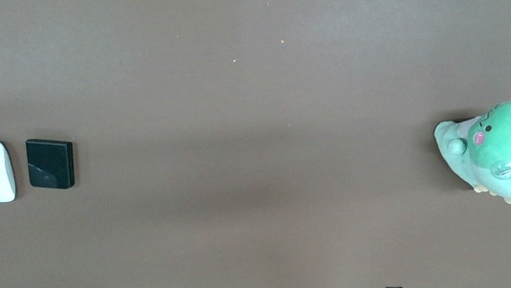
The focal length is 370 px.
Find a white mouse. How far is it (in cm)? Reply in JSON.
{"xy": [5, 188], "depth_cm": 64.7}
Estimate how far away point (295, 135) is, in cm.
62.6
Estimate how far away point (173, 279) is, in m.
0.70
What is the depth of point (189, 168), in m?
0.65
